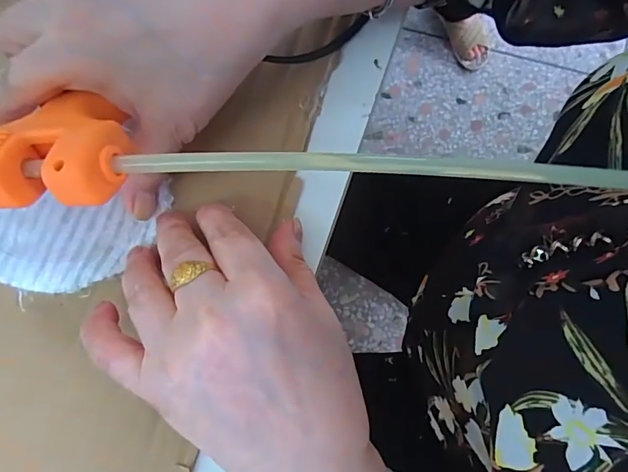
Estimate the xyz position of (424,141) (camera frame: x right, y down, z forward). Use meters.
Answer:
(0.286, -0.244, 1.136)

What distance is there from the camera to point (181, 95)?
0.20 metres

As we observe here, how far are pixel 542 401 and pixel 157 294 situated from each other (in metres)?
0.16

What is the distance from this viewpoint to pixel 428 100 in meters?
1.17

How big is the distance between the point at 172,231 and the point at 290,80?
0.12 m

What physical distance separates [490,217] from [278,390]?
0.23 meters

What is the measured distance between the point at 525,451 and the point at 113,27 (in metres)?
0.23

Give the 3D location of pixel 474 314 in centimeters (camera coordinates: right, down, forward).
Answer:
(9.0, 4.4, 24.0)

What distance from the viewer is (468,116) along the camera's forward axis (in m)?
1.15

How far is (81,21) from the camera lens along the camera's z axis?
0.617ft

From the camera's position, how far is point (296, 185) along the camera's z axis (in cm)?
25.0

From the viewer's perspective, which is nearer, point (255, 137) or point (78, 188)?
point (78, 188)

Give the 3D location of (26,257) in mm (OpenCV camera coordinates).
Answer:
(-144, 11, 234)

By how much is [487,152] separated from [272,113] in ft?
3.25

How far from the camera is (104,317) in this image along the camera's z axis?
20.3 cm

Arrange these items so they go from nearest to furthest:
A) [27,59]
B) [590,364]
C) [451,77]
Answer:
[590,364] < [27,59] < [451,77]

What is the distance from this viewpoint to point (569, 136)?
0.21m

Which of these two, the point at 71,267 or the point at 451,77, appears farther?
the point at 451,77

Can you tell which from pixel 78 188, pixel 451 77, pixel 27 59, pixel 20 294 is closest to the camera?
pixel 78 188

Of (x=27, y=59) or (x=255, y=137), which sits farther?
(x=255, y=137)

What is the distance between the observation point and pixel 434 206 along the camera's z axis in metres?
0.50

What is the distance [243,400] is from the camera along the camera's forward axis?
0.550 ft

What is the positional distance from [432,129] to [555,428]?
3.528 ft
